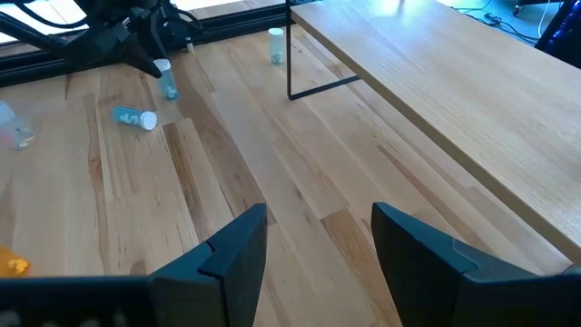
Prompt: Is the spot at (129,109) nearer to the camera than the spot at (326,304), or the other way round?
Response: the spot at (326,304)

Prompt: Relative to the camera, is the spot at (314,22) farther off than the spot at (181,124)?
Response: no

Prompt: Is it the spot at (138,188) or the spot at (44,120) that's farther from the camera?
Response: the spot at (44,120)

